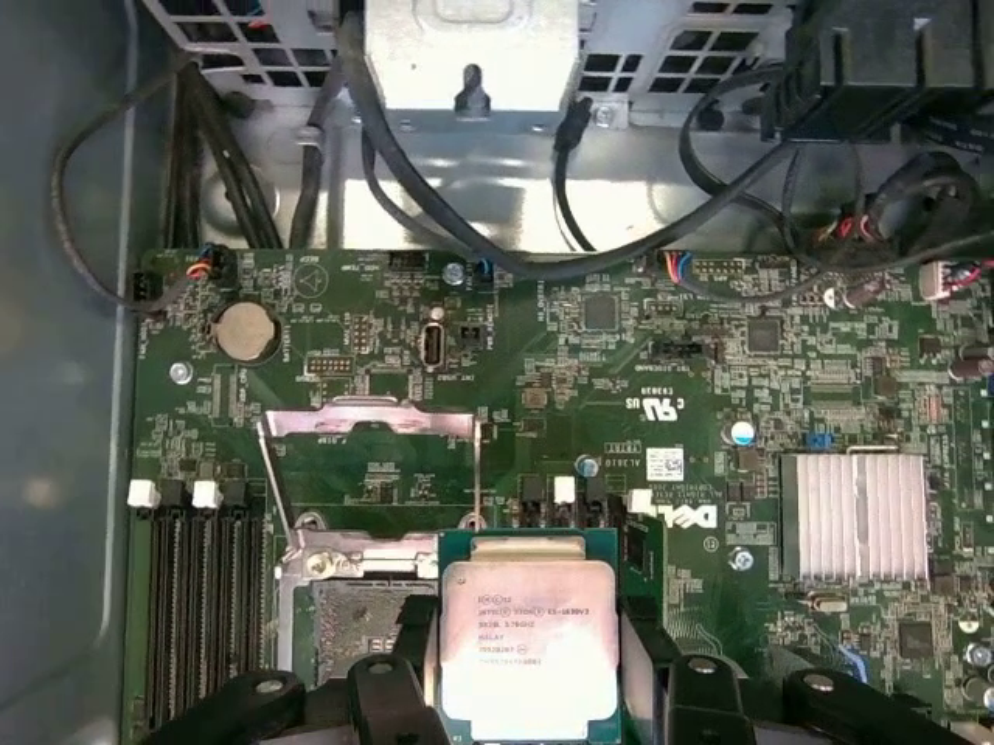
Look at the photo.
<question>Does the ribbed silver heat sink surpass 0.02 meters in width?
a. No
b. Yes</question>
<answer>b</answer>
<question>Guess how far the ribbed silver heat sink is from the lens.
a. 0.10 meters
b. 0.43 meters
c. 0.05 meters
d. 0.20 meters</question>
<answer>d</answer>
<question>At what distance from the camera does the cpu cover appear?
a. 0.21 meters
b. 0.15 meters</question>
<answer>a</answer>
